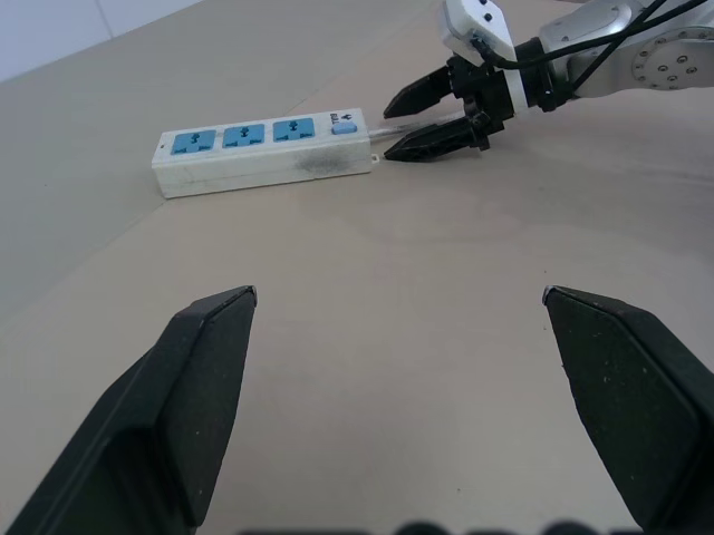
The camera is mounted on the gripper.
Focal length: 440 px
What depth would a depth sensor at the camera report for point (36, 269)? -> 30.4 cm
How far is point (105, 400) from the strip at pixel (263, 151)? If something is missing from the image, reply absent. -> 30.8 cm
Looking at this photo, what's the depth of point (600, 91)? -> 31.9 cm
